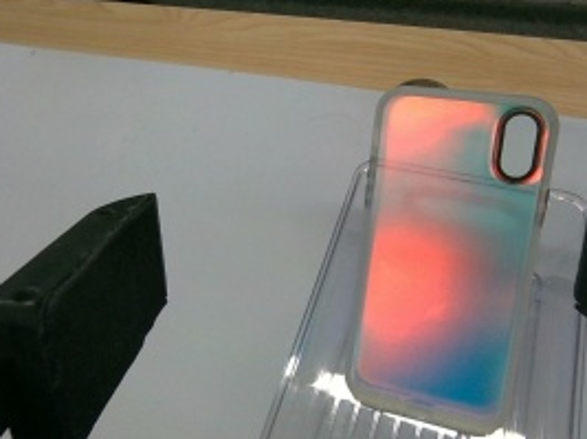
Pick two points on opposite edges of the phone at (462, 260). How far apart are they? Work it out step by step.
Real size ≈ 6.7 cm
Endpoints: (368, 249), (528, 269)
Size in pixels = √((528 - 368)² + (269 - 249)²) = 161 px
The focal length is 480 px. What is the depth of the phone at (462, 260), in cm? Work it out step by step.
Distance = focal length × real size / size in pixels = 480 × 6.7 / 161 = 20.0 cm
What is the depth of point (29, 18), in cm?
50.7
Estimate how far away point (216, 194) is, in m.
0.314
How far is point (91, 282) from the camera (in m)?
0.070
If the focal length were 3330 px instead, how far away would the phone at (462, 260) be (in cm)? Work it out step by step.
Distance = focal length × real size / size in pixels = 3330 × 6.7 / 161 = 138.6 cm
